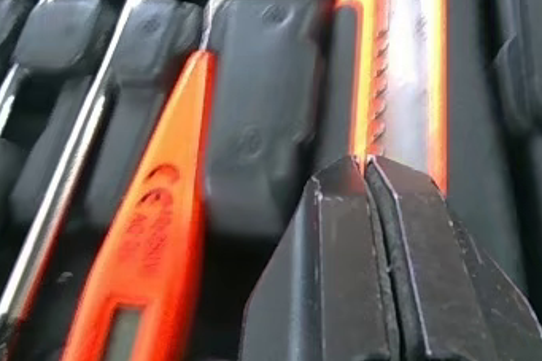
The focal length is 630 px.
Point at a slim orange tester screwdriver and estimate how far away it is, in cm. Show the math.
Pixel: (131, 306)
Endpoints: (88, 281), (193, 315)
Size in pixels = sqrt((193 - 88)^2 + (315 - 281)^2) = 110 px
Real size ≈ 1.8 cm
Distance from the camera = focal length * real size / size in pixels = 630 * 1.8 / 110 = 10.3 cm
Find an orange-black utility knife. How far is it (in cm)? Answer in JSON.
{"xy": [399, 34], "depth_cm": 12.4}
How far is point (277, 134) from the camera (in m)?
0.111
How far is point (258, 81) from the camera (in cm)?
11.8
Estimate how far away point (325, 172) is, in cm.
9.3
